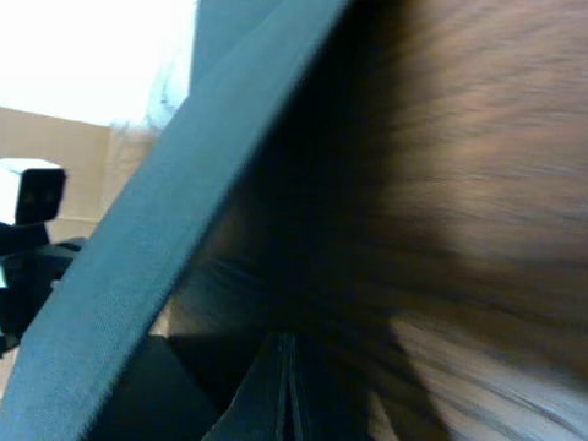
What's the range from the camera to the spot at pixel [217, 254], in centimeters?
19.5 cm
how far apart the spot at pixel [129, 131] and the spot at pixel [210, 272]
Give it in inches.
17.2 in
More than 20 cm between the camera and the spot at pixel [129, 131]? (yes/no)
yes
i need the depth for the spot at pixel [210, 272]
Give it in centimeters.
20.1 cm
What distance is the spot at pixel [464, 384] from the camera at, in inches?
2.9 in
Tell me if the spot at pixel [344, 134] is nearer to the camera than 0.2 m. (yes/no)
yes
